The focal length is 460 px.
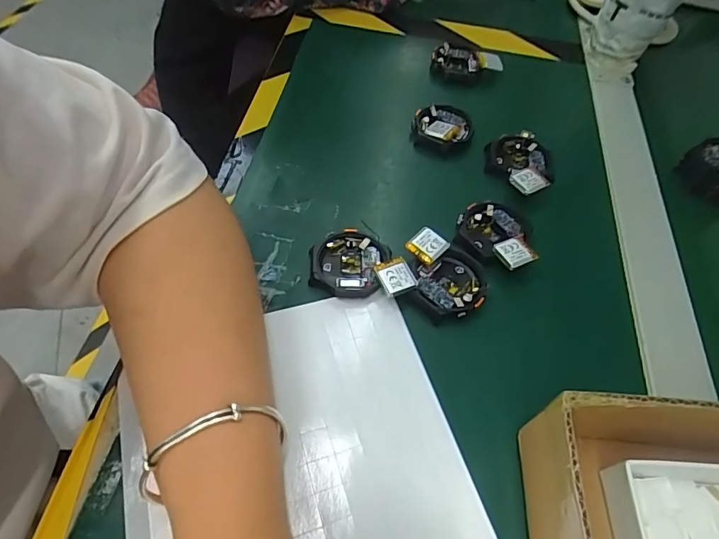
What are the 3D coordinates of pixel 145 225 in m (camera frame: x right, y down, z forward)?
(-0.102, -0.021, 0.220)

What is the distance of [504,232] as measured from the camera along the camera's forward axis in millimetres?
327

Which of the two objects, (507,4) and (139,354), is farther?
(507,4)

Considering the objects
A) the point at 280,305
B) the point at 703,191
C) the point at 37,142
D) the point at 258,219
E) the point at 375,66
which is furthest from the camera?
the point at 375,66

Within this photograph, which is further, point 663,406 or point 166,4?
point 166,4

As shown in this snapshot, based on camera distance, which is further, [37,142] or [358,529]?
[358,529]

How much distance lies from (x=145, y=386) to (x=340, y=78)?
341 mm

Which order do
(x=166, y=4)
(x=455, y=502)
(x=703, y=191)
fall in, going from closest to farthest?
(x=455, y=502)
(x=703, y=191)
(x=166, y=4)

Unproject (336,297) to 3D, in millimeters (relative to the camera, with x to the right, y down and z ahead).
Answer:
(-14, 18, 293)

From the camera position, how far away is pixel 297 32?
45.9 cm

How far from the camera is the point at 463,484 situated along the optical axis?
233mm

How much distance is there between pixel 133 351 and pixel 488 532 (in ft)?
0.63

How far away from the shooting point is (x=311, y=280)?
29.4cm

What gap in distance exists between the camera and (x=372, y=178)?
35.2cm

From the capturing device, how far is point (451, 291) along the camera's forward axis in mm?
301

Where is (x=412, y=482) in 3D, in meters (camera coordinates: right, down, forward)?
(0.027, 0.109, 0.236)

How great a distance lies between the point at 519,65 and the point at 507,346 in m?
0.30

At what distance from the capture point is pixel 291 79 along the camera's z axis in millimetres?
426

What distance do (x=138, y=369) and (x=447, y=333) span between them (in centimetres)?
17.7

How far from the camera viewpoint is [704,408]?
210 millimetres

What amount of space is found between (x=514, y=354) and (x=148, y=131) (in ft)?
0.81

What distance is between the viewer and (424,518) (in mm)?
229

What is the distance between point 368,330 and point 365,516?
101mm
